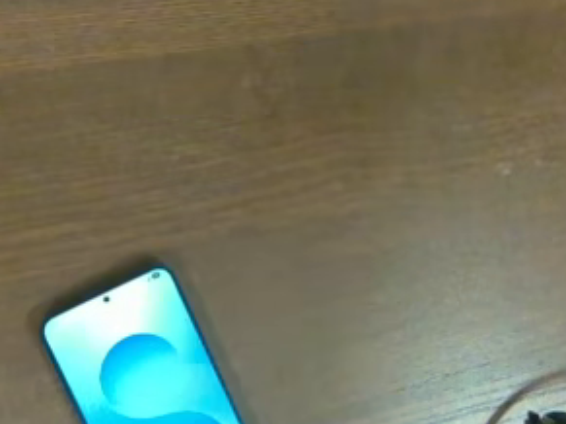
Looking at point [191, 28] and point [493, 160], what sits nearer the lens is point [191, 28].
The distance separating point [150, 10] and point [493, 160] is roughly 23.7 cm.
The depth of point [218, 300] is 35.4 cm.
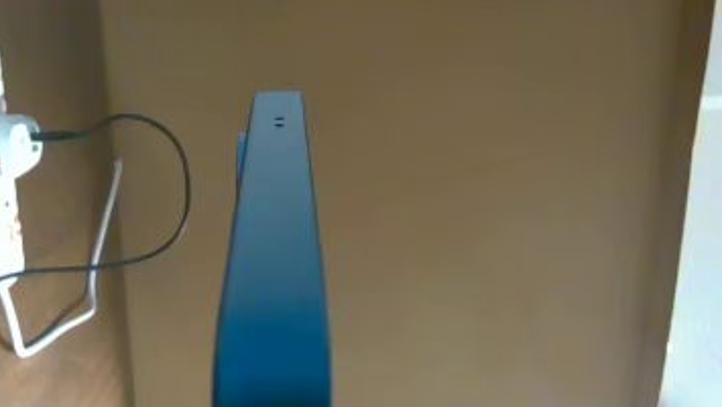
Looking at point [631, 235] and point [59, 336], what sits nearer the lens is point [59, 336].
The distance separating point [59, 336] and point [627, 383] is roughly 80.0 cm.
The depth of point [369, 55] is 90.2 cm.
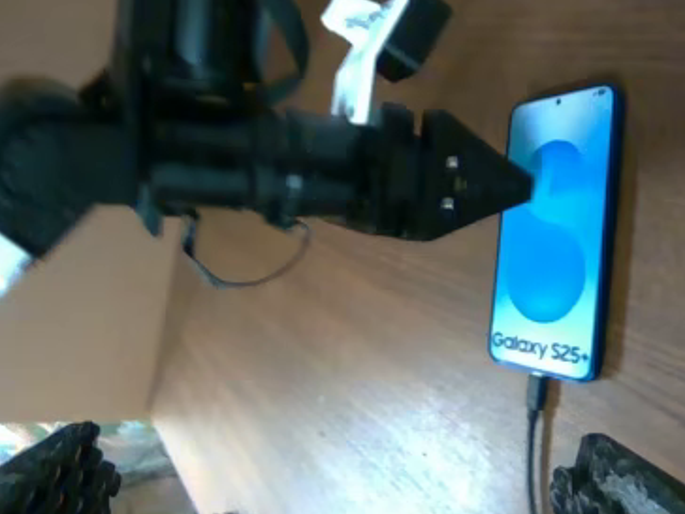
Looking at point [140, 460] and point [236, 6], what sits nearer the lens is point [236, 6].
The distance separating point [140, 460] and point [108, 366] is roughly 153.2 cm.
The depth of point [108, 366] is 91.6 cm.
